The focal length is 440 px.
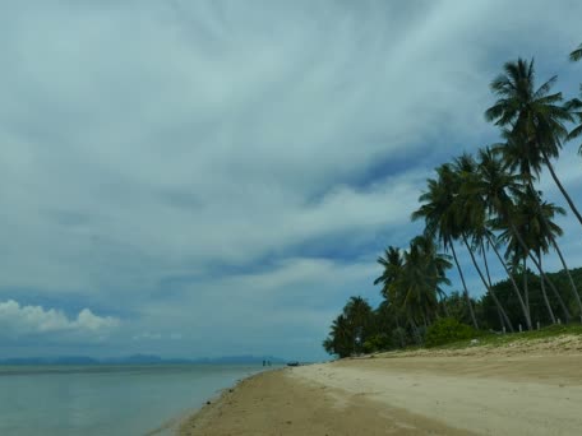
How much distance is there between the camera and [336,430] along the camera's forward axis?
6.81 metres

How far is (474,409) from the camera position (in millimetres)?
6608

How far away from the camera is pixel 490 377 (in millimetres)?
10140

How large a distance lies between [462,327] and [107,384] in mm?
31991

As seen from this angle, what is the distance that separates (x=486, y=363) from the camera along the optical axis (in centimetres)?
1341

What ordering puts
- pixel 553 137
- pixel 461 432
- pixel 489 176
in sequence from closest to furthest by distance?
pixel 461 432
pixel 553 137
pixel 489 176

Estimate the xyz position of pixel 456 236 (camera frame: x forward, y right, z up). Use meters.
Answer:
(41.68, 15.79, -1.77)

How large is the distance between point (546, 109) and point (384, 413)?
28.9 metres

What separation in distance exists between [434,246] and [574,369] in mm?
45713

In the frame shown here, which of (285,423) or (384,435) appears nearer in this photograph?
(384,435)

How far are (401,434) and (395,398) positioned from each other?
155 inches

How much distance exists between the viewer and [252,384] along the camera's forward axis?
3032cm

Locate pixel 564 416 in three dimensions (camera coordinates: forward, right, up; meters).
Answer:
(5.30, 3.35, -2.43)

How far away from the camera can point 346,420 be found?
7580 mm

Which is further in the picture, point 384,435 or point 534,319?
point 534,319

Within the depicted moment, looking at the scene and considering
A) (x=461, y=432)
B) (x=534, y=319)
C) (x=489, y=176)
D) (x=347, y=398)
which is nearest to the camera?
(x=461, y=432)

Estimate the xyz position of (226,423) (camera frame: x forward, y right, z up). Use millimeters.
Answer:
(10172, -1470, -4727)

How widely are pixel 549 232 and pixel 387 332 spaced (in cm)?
4956

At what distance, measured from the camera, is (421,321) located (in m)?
66.6

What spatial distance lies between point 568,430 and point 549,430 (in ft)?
0.62

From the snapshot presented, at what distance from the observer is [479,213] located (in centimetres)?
3507

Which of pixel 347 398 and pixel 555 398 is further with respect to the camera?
pixel 347 398

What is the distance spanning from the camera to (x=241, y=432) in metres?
8.28
